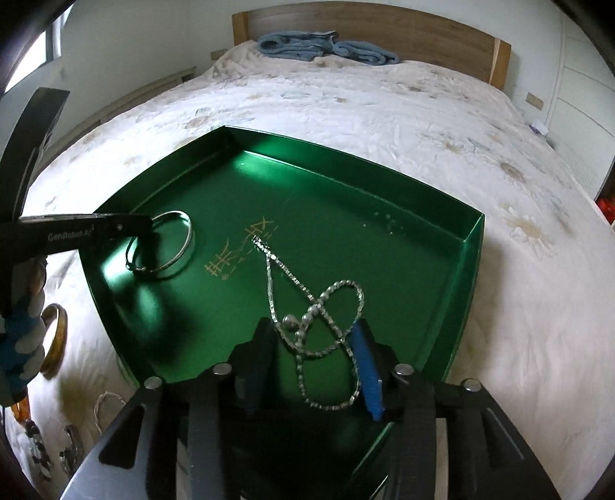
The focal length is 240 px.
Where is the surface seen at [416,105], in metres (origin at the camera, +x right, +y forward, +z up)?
(0.244, 0.432, 0.369)

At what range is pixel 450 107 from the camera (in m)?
0.480

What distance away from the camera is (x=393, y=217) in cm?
18.6

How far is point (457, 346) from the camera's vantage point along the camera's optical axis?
92mm

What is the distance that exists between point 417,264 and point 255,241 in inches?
4.67

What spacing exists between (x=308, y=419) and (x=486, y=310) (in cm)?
13.2

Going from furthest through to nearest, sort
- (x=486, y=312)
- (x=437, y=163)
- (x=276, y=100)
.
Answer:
(x=276, y=100)
(x=437, y=163)
(x=486, y=312)

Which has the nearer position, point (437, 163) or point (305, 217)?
point (305, 217)

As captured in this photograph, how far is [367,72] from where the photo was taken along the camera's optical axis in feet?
2.506

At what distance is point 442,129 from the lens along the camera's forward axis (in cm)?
33.6

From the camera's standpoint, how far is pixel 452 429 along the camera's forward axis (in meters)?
0.053

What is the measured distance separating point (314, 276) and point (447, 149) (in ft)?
0.941

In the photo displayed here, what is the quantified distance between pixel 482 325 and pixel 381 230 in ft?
0.340

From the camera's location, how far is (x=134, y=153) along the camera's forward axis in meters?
0.307

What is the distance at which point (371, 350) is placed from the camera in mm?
91

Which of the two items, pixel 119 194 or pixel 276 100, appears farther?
pixel 276 100

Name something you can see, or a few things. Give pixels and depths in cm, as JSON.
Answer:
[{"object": "green tray", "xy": [471, 246], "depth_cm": 14.7}]

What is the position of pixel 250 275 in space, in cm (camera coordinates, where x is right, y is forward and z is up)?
(-4.1, 15.3, -0.9)
